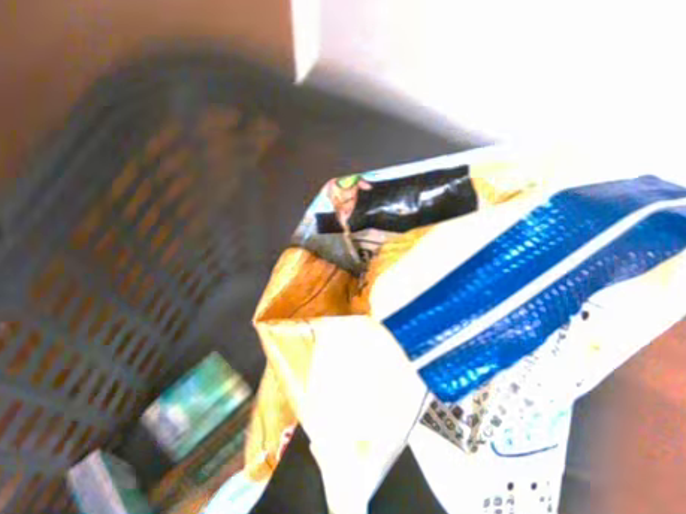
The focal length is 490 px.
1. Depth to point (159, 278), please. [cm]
Looks like 37.8cm.
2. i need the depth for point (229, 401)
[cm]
Its depth is about 42.9cm.
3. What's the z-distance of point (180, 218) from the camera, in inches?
I'd estimate 14.8in.
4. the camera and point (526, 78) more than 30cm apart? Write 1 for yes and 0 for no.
1
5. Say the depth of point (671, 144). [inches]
Roughly 17.6in.
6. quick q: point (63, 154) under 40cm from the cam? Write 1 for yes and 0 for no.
1
